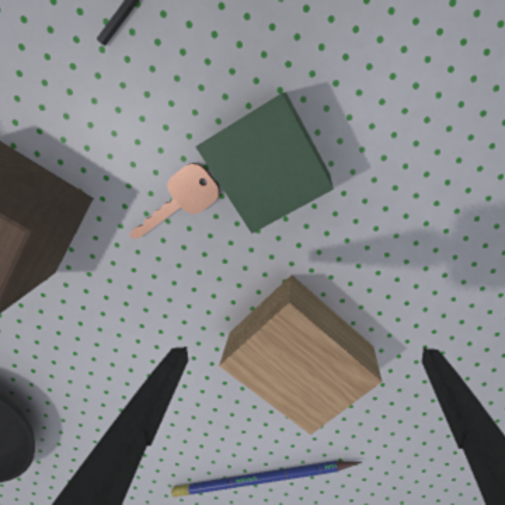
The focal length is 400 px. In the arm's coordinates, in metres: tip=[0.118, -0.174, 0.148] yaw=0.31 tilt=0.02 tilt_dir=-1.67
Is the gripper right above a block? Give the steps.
Block: pixel (300, 357)
Where the gripper would land: (306, 258)
Offset right in the picture ≈ -0.002 m
Offset up in the picture ≈ -0.040 m
Picture right, in the arm's axes = (cos(yaw), sin(yaw)) = (cos(0.31), sin(0.31)) = (0.952, 0.305)
Picture up, in the arm's axes = (-sin(yaw), cos(yaw)) = (-0.305, 0.952)
Move = offset right × picture right + offset up × picture up = -0.002 × (0.952, 0.305) + (-0.040) × (-0.305, 0.952) = (0.010, -0.039) m
Goal = tip + move = (0.118, -0.174) + (0.010, -0.039) = (0.128, -0.213) m
Length of the move = √(0.010² + (-0.039)²) = 0.040 m
Lined up (within 0.02 m)? 0.040 ≥ 0.02, so no
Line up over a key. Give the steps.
Key: pixel (184, 195)
Where the gripper would land: (306, 258)
Offset right in the picture ≈ -0.061 m
Offset up in the picture ≈ 0.036 m
Picture right, in the arm's axes = (cos(yaw), sin(yaw)) = (cos(0.31), sin(0.31)) = (0.952, 0.305)
Picture up, in the arm's axes = (-sin(yaw), cos(yaw)) = (-0.305, 0.952)
Move = offset right × picture right + offset up × picture up = -0.061 × (0.952, 0.305) + 0.036 × (-0.305, 0.952) = (-0.069, 0.016) m
Goal = tip + move = (0.118, -0.174) + (-0.069, 0.016) = (0.049, -0.158) m
Length of the move = √((-0.069)² + 0.016²) = 0.071 m
Lined up before the move (within 0.02 m)? 0.071 ≥ 0.02, so no
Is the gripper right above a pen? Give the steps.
Pen: pixel (261, 477)
Where the gripper would land: (306, 258)
Offset right in the picture ≈ -0.031 m
Offset up in the picture ≈ -0.161 m
Picture right, in the arm's axes = (cos(yaw), sin(yaw)) = (cos(0.31), sin(0.31)) = (0.952, 0.305)
Picture up, in the arm's axes = (-sin(yaw), cos(yaw)) = (-0.305, 0.952)
Move = offset right × picture right + offset up × picture up = -0.031 × (0.952, 0.305) + (-0.161) × (-0.305, 0.952) = (0.020, -0.163) m
Goal = tip + move = (0.118, -0.174) + (0.020, -0.163) = (0.138, -0.337) m
Length of the move = √(0.020² + (-0.163)²) = 0.164 m
Lined up (within 0.02 m)? 0.164 ≥ 0.02, so no
